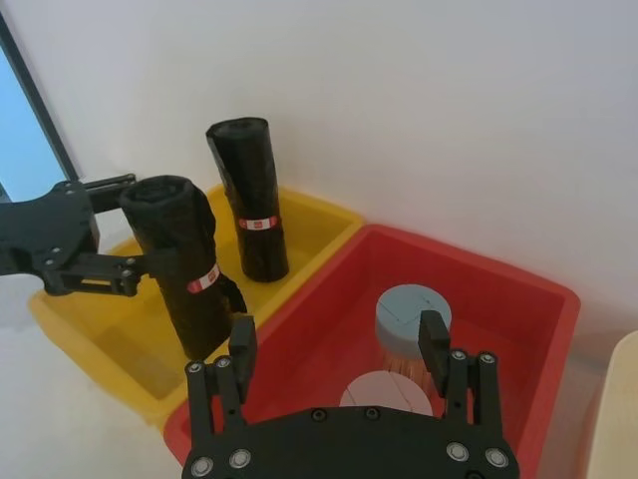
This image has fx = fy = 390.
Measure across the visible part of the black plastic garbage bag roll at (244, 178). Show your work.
Physical size ≈ 15.0 cm
Edge pixels: (235, 119), (261, 280)
Apparent size = √((261 − 235)² + (280 − 119)²) = 163 px
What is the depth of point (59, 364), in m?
0.34
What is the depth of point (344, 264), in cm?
32.3
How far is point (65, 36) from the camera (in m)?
0.49
